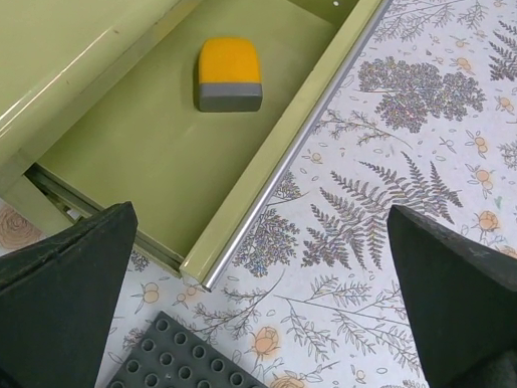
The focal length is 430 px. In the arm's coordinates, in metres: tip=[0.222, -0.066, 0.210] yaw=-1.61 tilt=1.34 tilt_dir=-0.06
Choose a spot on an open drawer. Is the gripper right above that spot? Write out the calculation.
Open drawer: at (141, 157)
Spot straight below the gripper: (238, 304)
Error right in the image ~ -0.069 m
Error up in the image ~ 0.079 m
Image right, in the arm's axes = (cos(yaw), sin(yaw)) = (cos(-1.61), sin(-1.61)) = (-0.039, -0.999)
Image up, in the arm's axes = (-sin(yaw), cos(yaw)) = (0.999, -0.039)
Move = error right * image right + error up * image up = -0.069 * (-0.039, -0.999) + 0.079 * (0.999, -0.039) = (0.082, 0.066) m
Goal = tip + move = (0.222, -0.066) + (0.082, 0.066) = (0.304, 0.000) m
Length of the move = sqrt(0.082**2 + 0.066**2) = 0.105 m
Lined up (within 0.02 m)? 0.105 >= 0.02, so no
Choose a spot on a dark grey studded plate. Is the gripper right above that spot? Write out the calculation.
Dark grey studded plate: at (184, 376)
Spot straight below the gripper: (238, 304)
Error right in the image ~ -0.036 m
Error up in the image ~ -0.049 m
Image right, in the arm's axes = (cos(yaw), sin(yaw)) = (cos(-1.61), sin(-1.61)) = (-0.039, -0.999)
Image up, in the arm's axes = (-sin(yaw), cos(yaw)) = (0.999, -0.039)
Move = error right * image right + error up * image up = -0.036 * (-0.039, -0.999) + (-0.049) * (0.999, -0.039) = (-0.048, 0.038) m
Goal = tip + move = (0.222, -0.066) + (-0.048, 0.038) = (0.174, -0.028) m
Length of the move = sqrt((-0.048)**2 + 0.038**2) = 0.061 m
Lined up (within 0.02 m)? 0.061 >= 0.02, so no
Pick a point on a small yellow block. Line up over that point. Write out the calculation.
Small yellow block: at (228, 74)
Spot straight below the gripper: (238, 304)
Error right in the image ~ -0.015 m
Error up in the image ~ 0.137 m
Image right, in the arm's axes = (cos(yaw), sin(yaw)) = (cos(-1.61), sin(-1.61)) = (-0.039, -0.999)
Image up, in the arm's axes = (-sin(yaw), cos(yaw)) = (0.999, -0.039)
Move = error right * image right + error up * image up = -0.015 * (-0.039, -0.999) + 0.137 * (0.999, -0.039) = (0.137, 0.010) m
Goal = tip + move = (0.222, -0.066) + (0.137, 0.010) = (0.359, -0.056) m
Length of the move = sqrt(0.137**2 + 0.010**2) = 0.137 m
Lined up already (within 0.02 m)? 0.137 >= 0.02, so no
